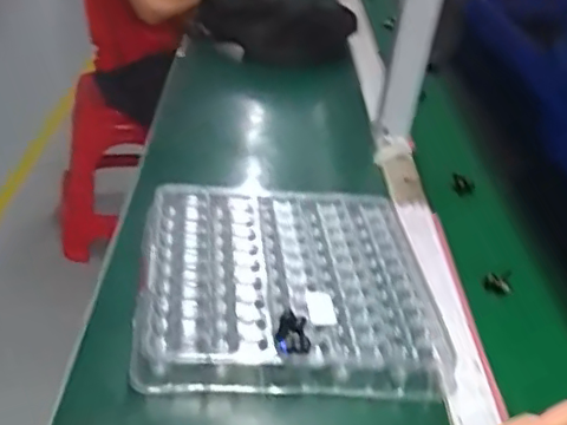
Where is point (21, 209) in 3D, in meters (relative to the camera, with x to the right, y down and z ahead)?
(-0.742, -0.008, 1.934)

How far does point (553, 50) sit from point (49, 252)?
1432mm

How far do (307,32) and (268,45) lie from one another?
0.067 meters

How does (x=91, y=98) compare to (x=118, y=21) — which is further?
(x=91, y=98)

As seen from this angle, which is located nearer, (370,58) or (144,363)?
(144,363)

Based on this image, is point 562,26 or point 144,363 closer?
point 144,363

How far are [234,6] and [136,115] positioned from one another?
0.544 metres

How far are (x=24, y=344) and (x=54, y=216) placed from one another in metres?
0.361

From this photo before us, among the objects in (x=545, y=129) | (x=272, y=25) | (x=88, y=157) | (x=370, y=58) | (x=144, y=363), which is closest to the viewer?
(x=144, y=363)

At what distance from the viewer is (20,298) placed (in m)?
1.896

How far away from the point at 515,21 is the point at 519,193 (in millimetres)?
341

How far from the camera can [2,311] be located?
1.892 meters

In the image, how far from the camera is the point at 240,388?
0.535 m

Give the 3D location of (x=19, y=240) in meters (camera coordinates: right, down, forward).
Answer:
(-0.742, 0.078, 1.918)

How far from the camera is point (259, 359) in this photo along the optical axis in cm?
54.0

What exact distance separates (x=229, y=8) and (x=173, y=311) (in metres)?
0.695

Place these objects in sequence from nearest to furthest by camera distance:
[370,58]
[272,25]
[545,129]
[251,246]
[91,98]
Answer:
[251,246], [545,129], [272,25], [370,58], [91,98]

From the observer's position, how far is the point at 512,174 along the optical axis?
97.1 cm

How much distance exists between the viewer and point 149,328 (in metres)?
0.545

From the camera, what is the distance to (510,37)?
110.1cm

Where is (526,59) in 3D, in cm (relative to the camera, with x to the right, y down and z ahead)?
(35.2, -22.2, 102.4)

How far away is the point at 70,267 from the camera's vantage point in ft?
6.198

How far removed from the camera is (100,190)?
1889 mm
